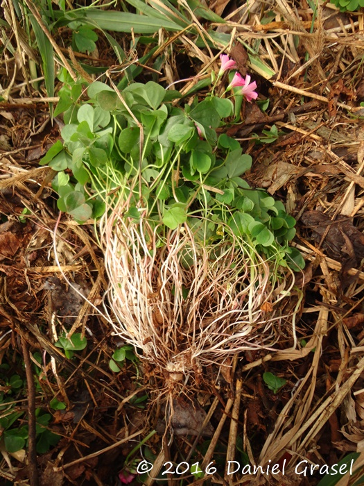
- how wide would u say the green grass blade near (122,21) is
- 15mm
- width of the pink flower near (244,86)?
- 15mm
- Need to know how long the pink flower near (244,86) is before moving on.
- 23mm
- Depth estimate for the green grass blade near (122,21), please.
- 388mm
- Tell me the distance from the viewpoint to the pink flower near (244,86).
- 367mm
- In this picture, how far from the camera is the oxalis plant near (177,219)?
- 333mm
